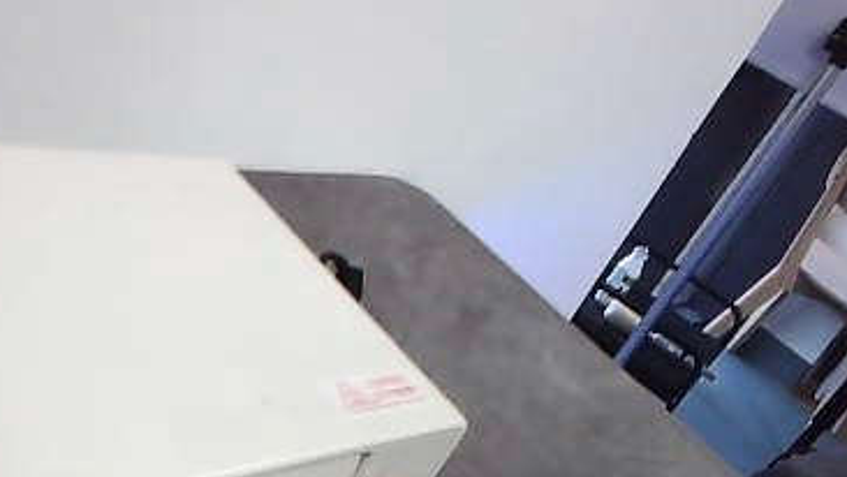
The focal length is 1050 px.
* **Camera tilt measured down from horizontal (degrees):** 21
